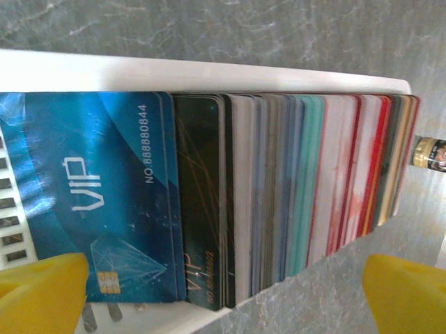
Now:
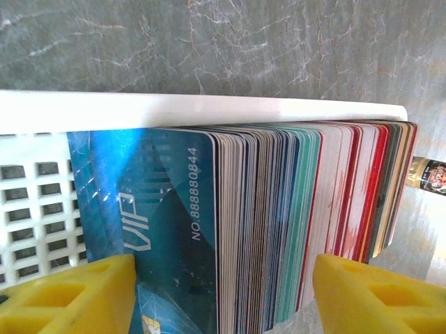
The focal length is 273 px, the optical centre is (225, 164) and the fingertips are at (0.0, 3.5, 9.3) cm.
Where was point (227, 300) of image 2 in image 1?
[243, 248]
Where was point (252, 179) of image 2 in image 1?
[264, 136]
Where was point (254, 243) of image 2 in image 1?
[266, 197]
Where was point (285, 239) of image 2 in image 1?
[294, 196]
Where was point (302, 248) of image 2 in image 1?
[310, 207]
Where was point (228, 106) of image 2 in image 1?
[237, 73]
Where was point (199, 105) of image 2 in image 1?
[208, 71]
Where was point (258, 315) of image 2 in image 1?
[270, 265]
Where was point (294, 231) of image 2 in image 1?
[302, 189]
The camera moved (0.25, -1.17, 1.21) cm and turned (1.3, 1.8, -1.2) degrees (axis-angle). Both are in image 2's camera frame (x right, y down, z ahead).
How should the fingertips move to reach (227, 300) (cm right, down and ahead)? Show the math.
In image 1: (243, 248)
Lens distortion: small
With the camera's turn undone = (243, 248) rotated by (-1.3, -1.8, 1.2) degrees = (233, 255)
Disparity in y = 255 − 300 = -45 px
Pixels from centre = 255 − 164 = 91 px
Depth = (focal length × move down − pixels from centre × move ahead) ÷ disparity = (273 × (-1.17) − 91 × 1.21) ÷ (-45) = (-319.41 − 110.11) ÷ (-45) = -429.52 ÷ (-45) = 9.5 cm
Right of the camera = (x − centre x) × depth ÷ focal length = (227 − 225) × 9.5 ÷ 273 = 0.1 cm
Down from the camera = (y − centre y) × depth ÷ focal length = (300 − 164) × 9.5 ÷ 273 = 4.7 cm
From the fingertips = (right, down, depth) − fingertips = (0.1, 4.7, 9.5) − (0.0, 3.5, 9.3) = (0.1, 1.2, 0.2) cm
Is that point where the fingertips would close? maybe
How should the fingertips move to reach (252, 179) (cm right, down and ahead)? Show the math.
In image 1: (264, 136)
Lens distortion: small
With the camera's turn undone = (264, 136) rotated by (-1.3, -1.8, 1.2) degrees = (256, 143)
Disparity in y = 143 − 179 = -36 px
Pixels from centre = 143 − 164 = -21 px
Depth = (focal length × move down − pixels from centre × move ahead) ÷ disparity = (273 × (-1.17) − (-21) × 1.21) ÷ (-36) = (-319.41 − (-25.41)) ÷ (-36) = -294 ÷ (-36) = 8.2 cm
Right of the camera = (x − centre x) × depth ÷ focal length = (252 − 225) × 8.2 ÷ 273 = 0.8 cm
Down from the camera = (y − centre y) × depth ÷ focal length = (179 − 164) × 8.2 ÷ 273 = 0.5 cm
From the fingertips = (right, down, depth) − fingertips = (0.8, 0.5, 8.2) − (0.0, 3.5, 9.3) = (0.8, -3.0, -1.1) cm
Is that point where the fingertips would close? no
